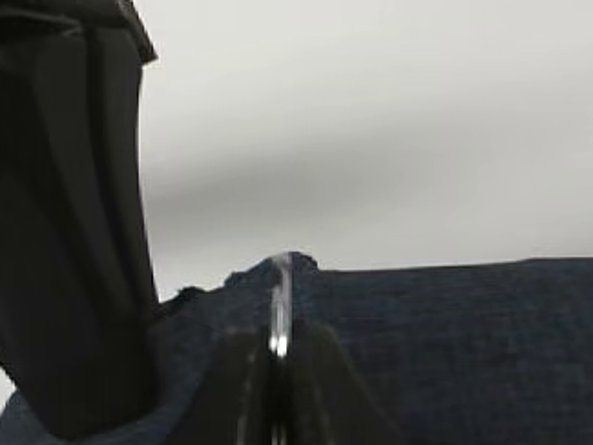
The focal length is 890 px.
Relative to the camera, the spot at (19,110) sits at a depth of 17.0cm.
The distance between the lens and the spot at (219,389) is 9.7cm.
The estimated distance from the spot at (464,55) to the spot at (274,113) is 13.6cm.
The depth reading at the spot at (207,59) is 60.8cm.
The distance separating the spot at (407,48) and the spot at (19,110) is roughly 46.2cm.
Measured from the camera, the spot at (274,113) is 56.5cm away.
